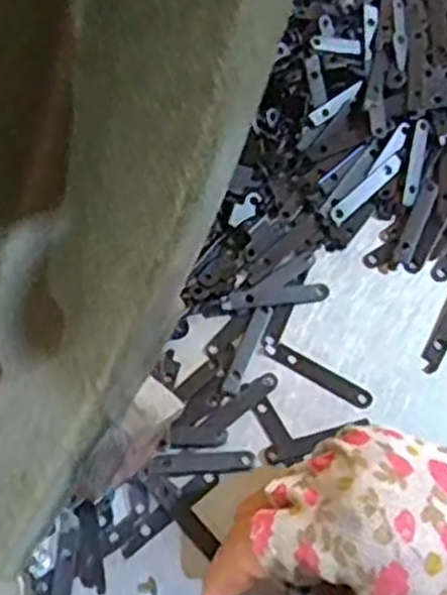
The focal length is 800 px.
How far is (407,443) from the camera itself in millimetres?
306

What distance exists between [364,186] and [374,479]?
0.187 m

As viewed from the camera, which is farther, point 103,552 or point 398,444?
point 103,552

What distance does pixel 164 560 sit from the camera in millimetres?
345

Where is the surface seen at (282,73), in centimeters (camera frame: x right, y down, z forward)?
(3.1, -11.9, 42.4)

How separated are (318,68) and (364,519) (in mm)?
250

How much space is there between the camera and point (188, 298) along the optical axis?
39.4 cm

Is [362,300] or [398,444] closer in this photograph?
[398,444]

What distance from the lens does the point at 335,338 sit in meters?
0.390

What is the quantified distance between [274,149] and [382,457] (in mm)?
190

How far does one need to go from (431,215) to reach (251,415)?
141 millimetres

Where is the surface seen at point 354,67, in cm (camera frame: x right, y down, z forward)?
(7.0, -12.5, 43.5)

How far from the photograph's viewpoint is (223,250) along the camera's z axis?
40.4 cm

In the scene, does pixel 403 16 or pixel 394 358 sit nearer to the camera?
pixel 394 358

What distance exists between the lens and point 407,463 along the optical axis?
0.290m

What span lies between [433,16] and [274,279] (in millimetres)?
177

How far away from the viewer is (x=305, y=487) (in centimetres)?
28.7

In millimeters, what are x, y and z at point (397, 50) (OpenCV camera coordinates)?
(94, -135, 441)

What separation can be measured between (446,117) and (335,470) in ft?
0.743

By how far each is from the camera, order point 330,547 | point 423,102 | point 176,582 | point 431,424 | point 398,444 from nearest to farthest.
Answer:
point 330,547 < point 398,444 < point 176,582 < point 431,424 < point 423,102

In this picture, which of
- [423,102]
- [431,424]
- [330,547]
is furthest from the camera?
[423,102]

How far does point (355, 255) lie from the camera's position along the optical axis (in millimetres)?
410

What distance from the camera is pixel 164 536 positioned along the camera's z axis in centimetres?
34.9
